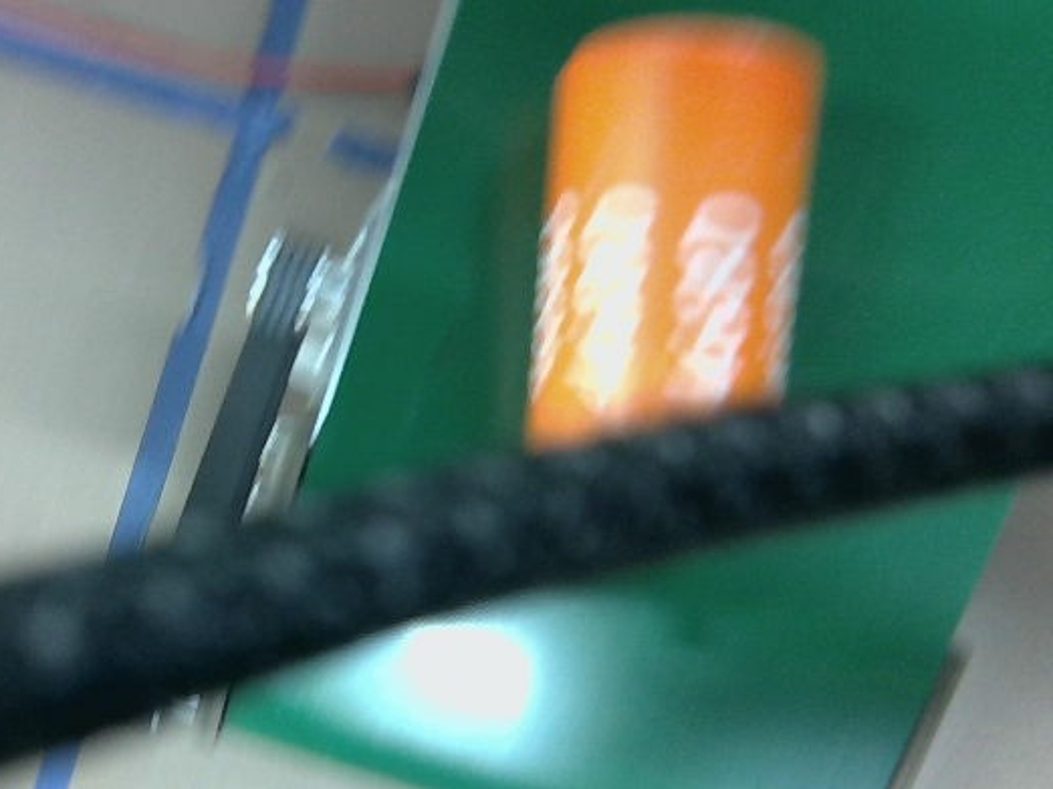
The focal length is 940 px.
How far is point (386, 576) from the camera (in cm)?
18.7
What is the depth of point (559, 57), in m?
0.19
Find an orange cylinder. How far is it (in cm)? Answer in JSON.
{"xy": [686, 116], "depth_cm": 17.2}
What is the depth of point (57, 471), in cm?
27.8
